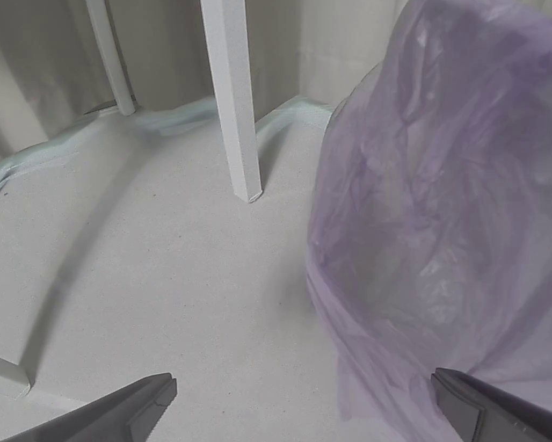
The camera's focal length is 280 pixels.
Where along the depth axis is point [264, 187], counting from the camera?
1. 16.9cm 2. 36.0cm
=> 2.
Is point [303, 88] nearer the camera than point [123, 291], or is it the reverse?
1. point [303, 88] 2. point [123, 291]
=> 2.
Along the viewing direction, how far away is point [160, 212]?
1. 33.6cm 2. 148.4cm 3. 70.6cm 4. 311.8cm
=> 1.
